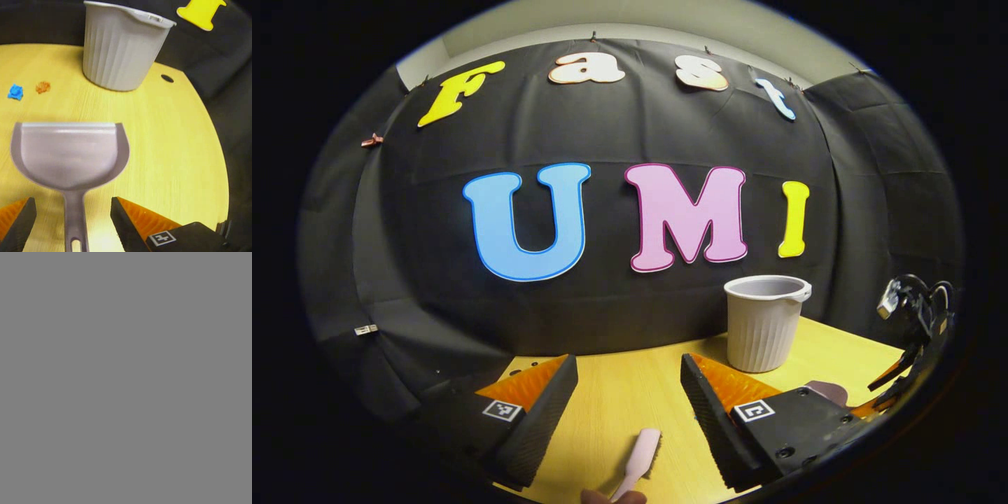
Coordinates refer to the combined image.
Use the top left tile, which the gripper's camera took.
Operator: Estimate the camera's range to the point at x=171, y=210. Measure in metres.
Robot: Roughly 0.251 metres from the viewpoint.
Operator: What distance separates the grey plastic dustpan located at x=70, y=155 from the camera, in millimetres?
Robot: It's roughly 264 millimetres from the lens.
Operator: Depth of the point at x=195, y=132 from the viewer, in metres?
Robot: Its depth is about 0.423 metres.
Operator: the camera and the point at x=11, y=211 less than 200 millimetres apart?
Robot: Yes.
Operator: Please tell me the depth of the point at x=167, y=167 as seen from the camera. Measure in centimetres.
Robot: Around 31.3 centimetres.
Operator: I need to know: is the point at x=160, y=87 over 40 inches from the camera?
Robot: No.
